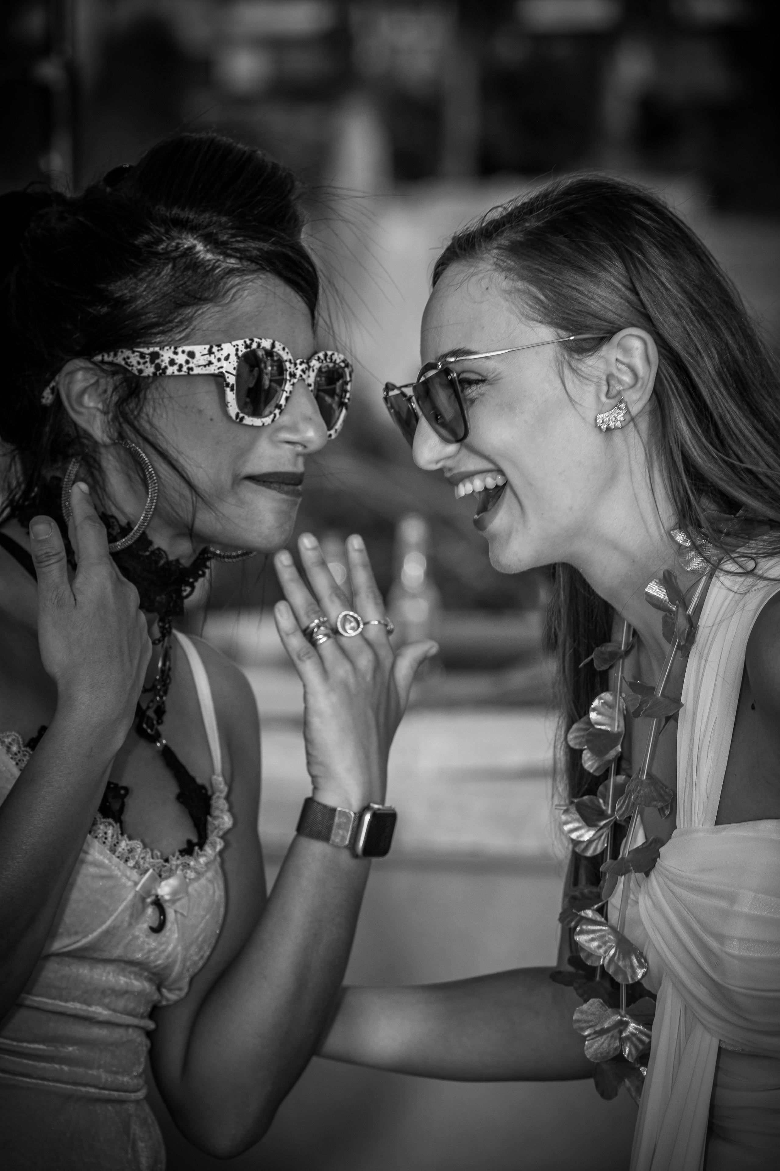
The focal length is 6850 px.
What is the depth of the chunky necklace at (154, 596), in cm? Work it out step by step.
Endpoints: (54, 478), (201, 846)
Actual size ≈ 24.3 cm
Size in the image = sqrt((201 - 54)^2 + (846 - 478)^2) = 396 px
Depth = focal length * actual size / size in the image = 6850 * 24.3 / 396 = 420.3 cm
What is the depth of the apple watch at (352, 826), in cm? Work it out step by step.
Endpoints: (299, 817), (393, 835)
Actual size ≈ 5.8 cm
Size in the image = sqrt((393 - 299)^2 + (835 - 817)^2) = 96 px
Depth = focal length * actual size / size in the image = 6850 * 5.8 / 96 = 413.9 cm
